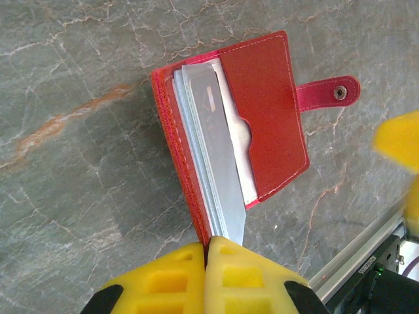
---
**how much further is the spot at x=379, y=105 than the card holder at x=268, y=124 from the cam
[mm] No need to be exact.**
133 mm.

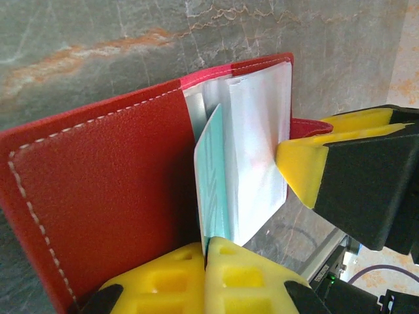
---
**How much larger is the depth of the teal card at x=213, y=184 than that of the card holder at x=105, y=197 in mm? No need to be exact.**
30 mm.

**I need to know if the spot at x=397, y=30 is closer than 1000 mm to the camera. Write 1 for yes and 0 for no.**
1

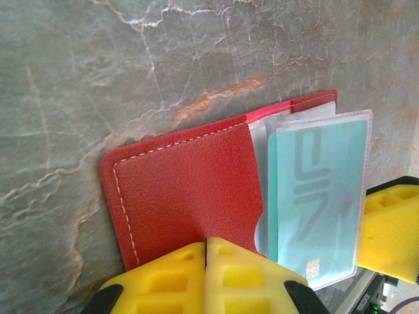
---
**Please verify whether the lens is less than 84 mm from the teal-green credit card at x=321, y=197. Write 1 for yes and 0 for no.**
0

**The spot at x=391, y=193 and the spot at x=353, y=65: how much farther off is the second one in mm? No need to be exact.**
53 mm.

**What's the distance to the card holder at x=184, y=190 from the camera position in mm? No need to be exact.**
85 mm.

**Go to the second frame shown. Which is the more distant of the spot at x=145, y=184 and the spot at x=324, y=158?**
The spot at x=324, y=158.

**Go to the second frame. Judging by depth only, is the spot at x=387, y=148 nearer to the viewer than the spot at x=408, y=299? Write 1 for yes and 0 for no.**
1

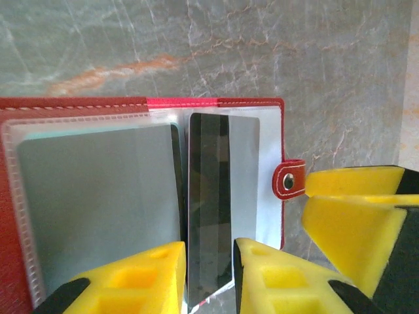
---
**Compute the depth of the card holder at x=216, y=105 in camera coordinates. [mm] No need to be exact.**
128 mm.

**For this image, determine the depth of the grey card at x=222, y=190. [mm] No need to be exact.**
123 mm.

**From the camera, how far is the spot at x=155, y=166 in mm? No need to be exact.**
100 mm.

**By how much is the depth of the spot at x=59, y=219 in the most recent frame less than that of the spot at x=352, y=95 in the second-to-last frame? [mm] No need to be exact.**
128 mm.

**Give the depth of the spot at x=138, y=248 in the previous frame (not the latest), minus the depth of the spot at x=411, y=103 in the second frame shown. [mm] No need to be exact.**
-426 mm.

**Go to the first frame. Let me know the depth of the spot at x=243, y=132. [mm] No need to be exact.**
161 mm.

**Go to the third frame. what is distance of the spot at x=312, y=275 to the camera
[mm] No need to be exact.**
133 mm.

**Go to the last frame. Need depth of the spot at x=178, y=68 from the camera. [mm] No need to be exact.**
113 mm.

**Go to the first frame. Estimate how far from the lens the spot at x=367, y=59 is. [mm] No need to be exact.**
272 mm.

